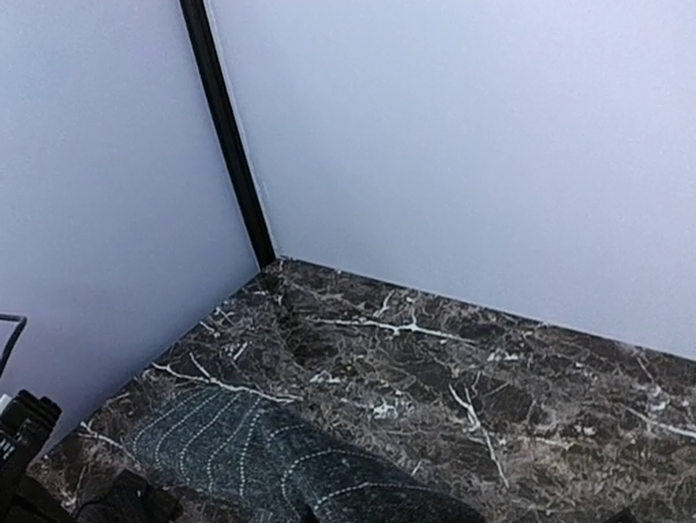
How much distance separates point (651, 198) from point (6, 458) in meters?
0.629

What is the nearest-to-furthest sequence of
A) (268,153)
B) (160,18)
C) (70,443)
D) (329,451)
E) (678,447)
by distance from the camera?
(329,451), (678,447), (70,443), (160,18), (268,153)

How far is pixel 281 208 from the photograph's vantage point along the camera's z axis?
0.889 m

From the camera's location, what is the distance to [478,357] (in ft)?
2.062

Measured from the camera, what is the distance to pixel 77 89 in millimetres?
594

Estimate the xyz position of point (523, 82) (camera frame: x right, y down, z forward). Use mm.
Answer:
(208, -212, 501)

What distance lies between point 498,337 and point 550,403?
140 millimetres

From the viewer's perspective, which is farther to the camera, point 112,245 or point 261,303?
point 261,303

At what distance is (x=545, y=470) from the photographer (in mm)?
458

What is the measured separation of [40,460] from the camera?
1.872ft

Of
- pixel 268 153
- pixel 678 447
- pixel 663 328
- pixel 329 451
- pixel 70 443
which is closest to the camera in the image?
pixel 329 451

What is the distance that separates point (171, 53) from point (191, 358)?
0.522 meters

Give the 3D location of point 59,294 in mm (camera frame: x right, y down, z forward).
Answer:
(-449, 50, 632)

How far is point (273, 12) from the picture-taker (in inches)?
25.61

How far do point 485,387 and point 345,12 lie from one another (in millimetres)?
538

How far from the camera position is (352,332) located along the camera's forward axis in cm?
72.1

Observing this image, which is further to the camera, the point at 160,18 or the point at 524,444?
the point at 160,18

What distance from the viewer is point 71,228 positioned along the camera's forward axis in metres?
0.635

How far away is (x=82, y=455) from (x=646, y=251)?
82.8 cm

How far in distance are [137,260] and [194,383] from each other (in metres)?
0.235

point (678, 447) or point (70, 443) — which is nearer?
point (678, 447)

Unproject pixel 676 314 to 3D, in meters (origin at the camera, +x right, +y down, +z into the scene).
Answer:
(0.440, 0.070, 0.517)

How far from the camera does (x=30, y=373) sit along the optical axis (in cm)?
60.5
